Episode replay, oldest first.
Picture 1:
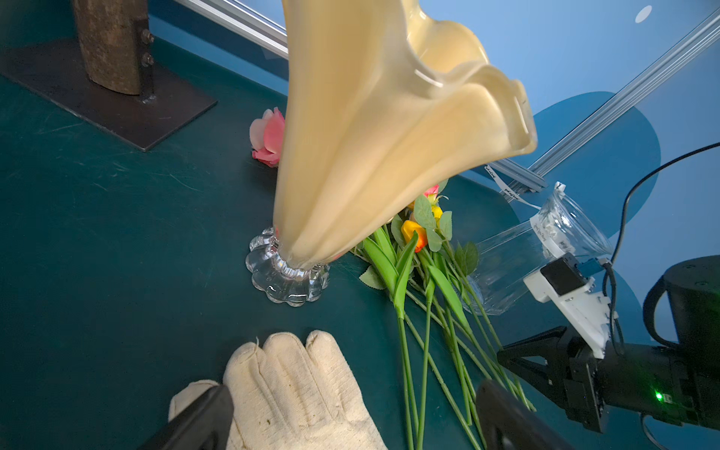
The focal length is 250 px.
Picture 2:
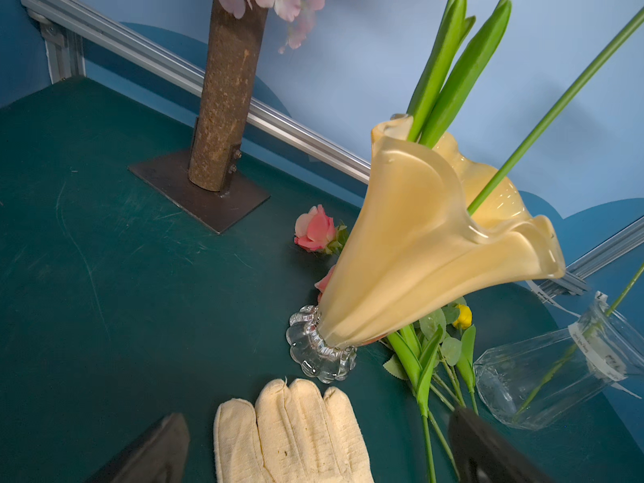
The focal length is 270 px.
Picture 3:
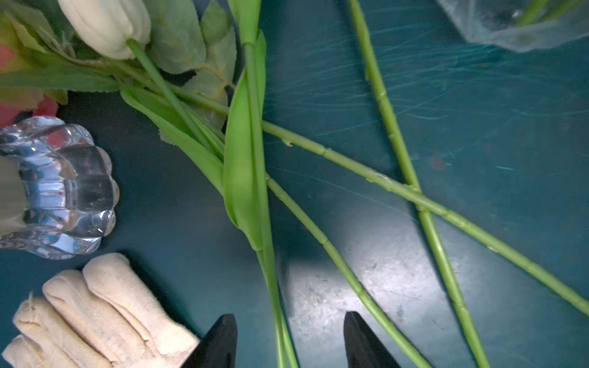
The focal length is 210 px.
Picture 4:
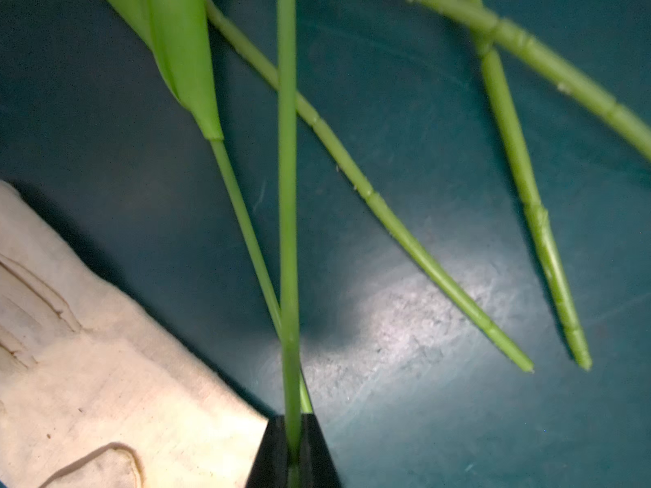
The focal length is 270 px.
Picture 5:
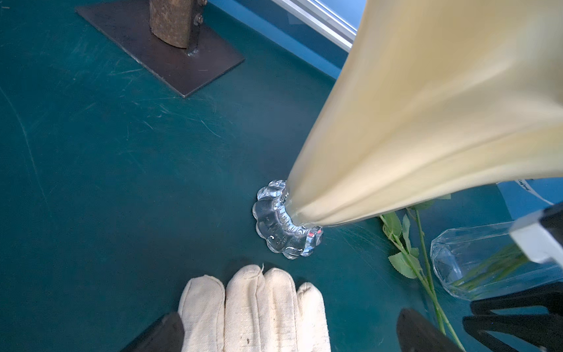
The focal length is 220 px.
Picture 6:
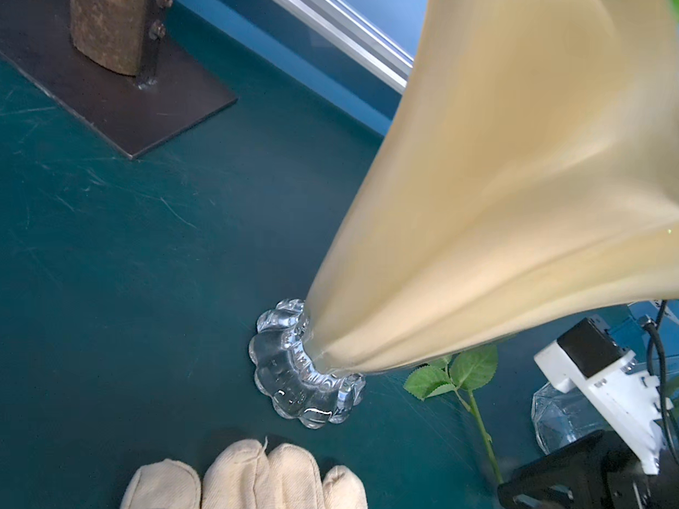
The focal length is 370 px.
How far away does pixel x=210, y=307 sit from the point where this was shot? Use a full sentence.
The depth of pixel x=210, y=307 is 23.7 centimetres.
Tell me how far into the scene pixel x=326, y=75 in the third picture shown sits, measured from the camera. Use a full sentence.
The z-distance from the camera to pixel x=326, y=75 in the third picture shown is 11.8 centimetres.
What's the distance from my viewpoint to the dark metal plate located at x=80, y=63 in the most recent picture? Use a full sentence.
The dark metal plate located at x=80, y=63 in the most recent picture appears at a camera distance of 28.4 centimetres.
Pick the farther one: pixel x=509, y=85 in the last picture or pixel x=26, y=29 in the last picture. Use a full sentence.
Of pixel x=509, y=85 in the last picture and pixel x=26, y=29 in the last picture, the camera is farther from pixel x=26, y=29 in the last picture.
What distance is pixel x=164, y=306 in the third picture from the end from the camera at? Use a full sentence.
The camera's distance to pixel x=164, y=306 in the third picture from the end comes out to 12.4 centimetres.
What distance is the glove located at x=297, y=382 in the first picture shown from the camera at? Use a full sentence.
The camera is separated from the glove located at x=297, y=382 in the first picture shown by 20.6 centimetres.
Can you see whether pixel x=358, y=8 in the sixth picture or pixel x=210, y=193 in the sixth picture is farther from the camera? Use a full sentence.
Of pixel x=358, y=8 in the sixth picture and pixel x=210, y=193 in the sixth picture, the camera is farther from pixel x=358, y=8 in the sixth picture.
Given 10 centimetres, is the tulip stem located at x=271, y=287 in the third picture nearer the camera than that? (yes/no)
No
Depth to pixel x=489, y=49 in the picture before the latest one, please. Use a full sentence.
Judging by eye, pixel x=489, y=49 in the picture before the latest one is 6.3 centimetres from the camera.
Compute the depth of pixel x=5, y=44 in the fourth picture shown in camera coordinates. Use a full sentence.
The camera sees pixel x=5, y=44 in the fourth picture shown at a depth of 10.6 centimetres.
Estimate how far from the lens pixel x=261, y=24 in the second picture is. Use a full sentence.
From the lens, pixel x=261, y=24 in the second picture is about 27.5 centimetres away.
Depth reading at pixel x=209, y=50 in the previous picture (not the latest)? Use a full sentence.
Measured from the camera, pixel x=209, y=50 in the previous picture (not the latest) is 32.0 centimetres away.
